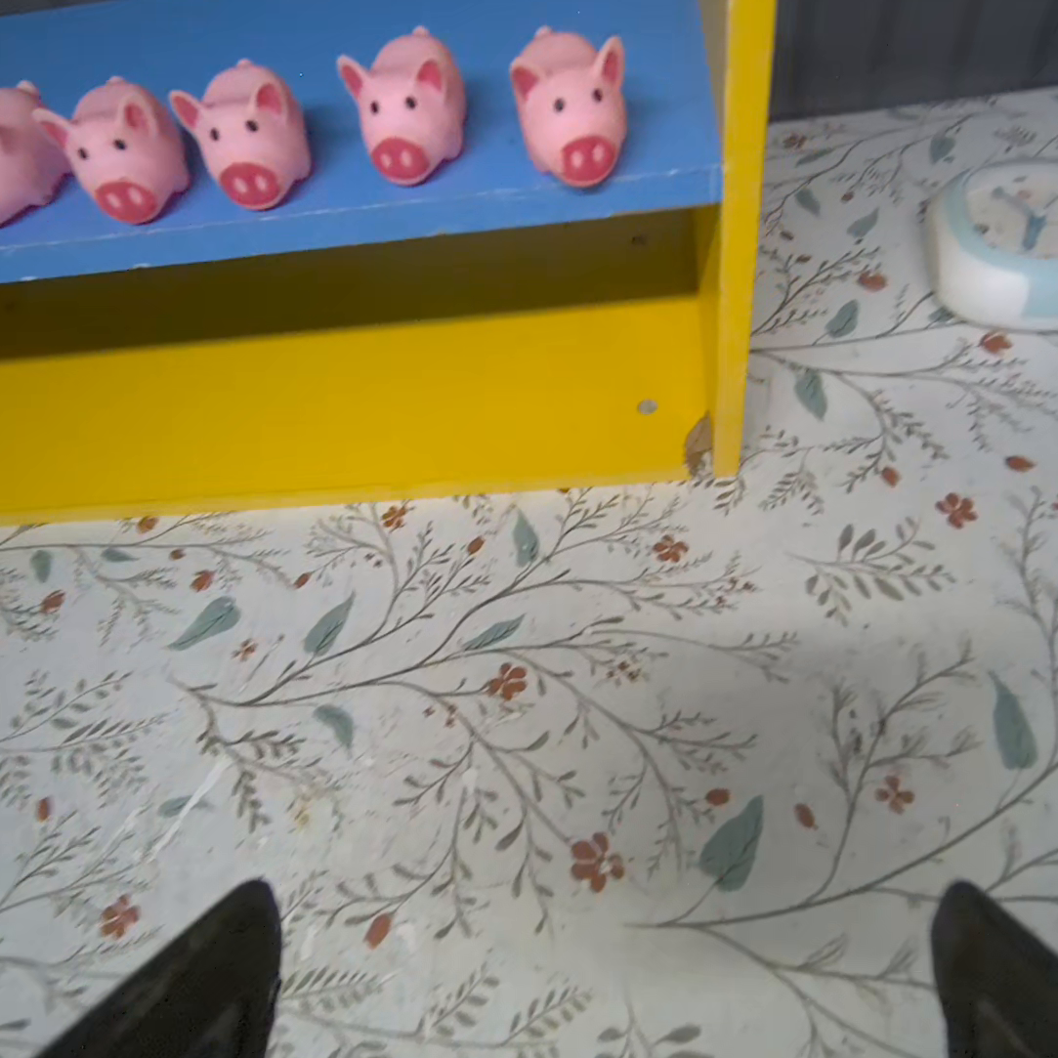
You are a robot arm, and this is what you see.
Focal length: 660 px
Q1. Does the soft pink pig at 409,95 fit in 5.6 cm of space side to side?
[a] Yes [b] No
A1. [a] Yes

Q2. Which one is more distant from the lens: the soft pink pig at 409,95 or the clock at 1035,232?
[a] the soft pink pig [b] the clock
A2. [b] the clock

